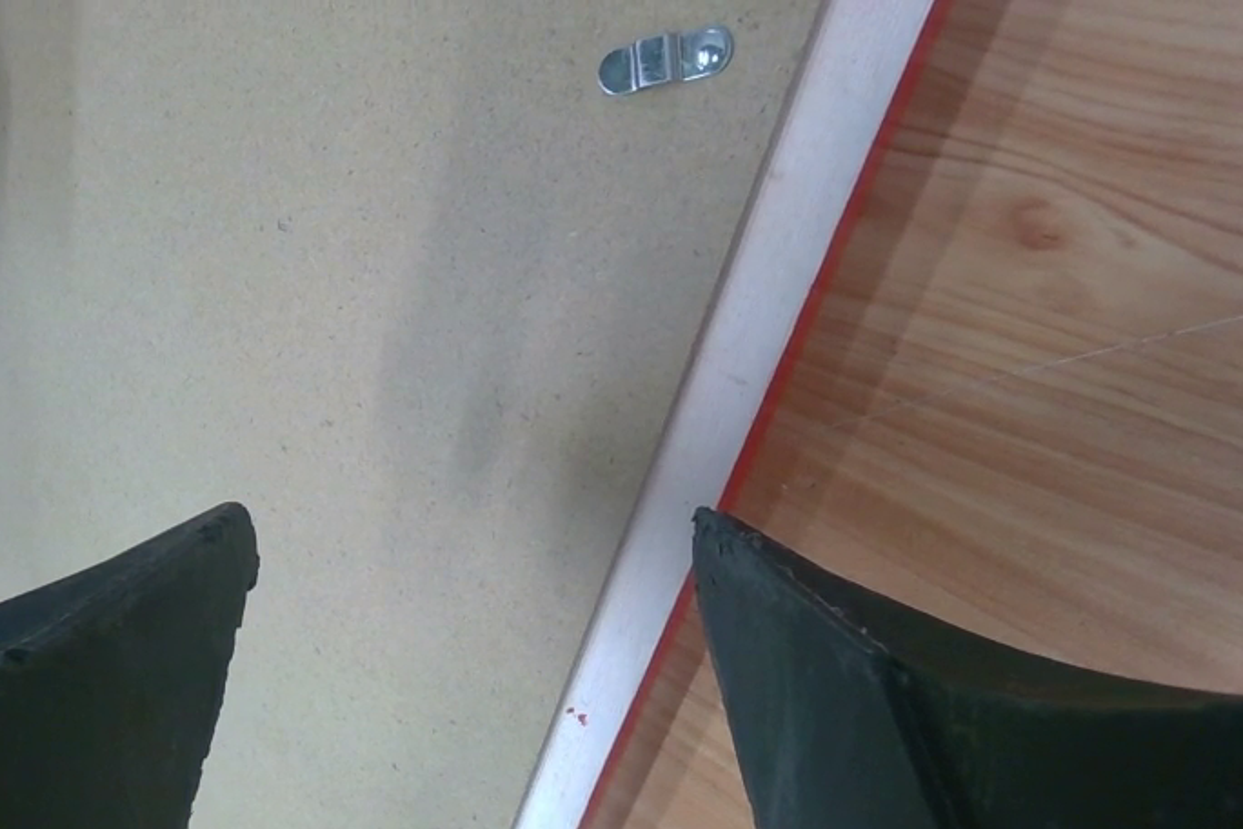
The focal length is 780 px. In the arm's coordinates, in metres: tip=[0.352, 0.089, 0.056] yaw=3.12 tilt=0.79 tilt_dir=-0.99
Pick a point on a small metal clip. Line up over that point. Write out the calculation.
Small metal clip: pixel (667, 59)
Where the gripper would land: (550, 481)
Offset right in the image ≈ 0.025 m
Offset up in the image ≈ 0.084 m
Image right, in the arm's axes = (cos(yaw), sin(yaw)) = (cos(3.12), sin(3.12)) = (-1.000, 0.022)
Image up, in the arm's axes = (-sin(yaw), cos(yaw)) = (-0.022, -1.000)
Move = offset right * image right + offset up * image up = 0.025 * (-1.000, 0.022) + 0.084 * (-0.022, -1.000) = (-0.027, -0.083) m
Target = tip + move = (0.352, 0.089) + (-0.027, -0.083) = (0.325, 0.006) m
Distance to move = sqrt((-0.027)^2 + (-0.083)^2) = 0.087 m
Already lined up (within 0.02 m)? 0.087 >= 0.02, so no
